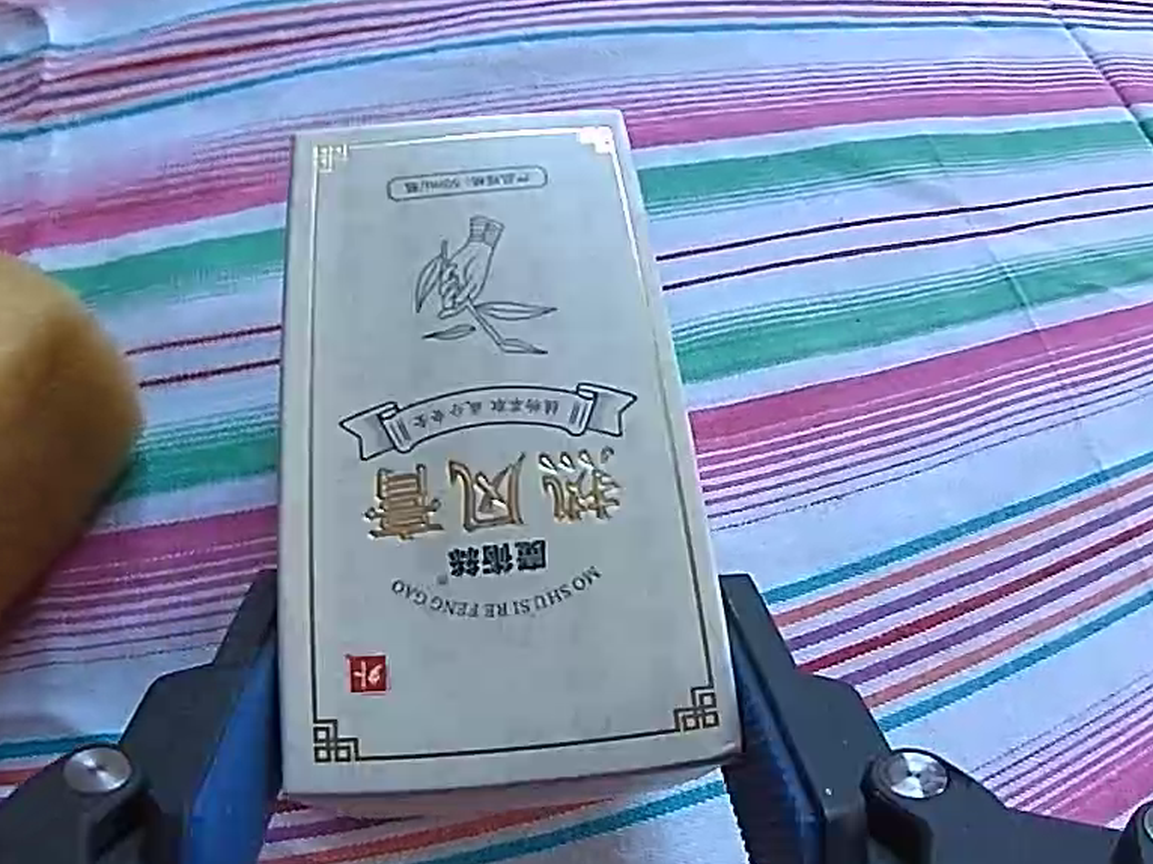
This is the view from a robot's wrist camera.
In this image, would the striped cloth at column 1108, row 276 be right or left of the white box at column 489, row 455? right
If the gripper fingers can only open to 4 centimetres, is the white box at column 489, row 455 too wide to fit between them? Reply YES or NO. YES
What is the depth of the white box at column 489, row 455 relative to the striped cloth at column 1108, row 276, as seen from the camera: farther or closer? closer
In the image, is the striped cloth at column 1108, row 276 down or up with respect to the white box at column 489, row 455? up
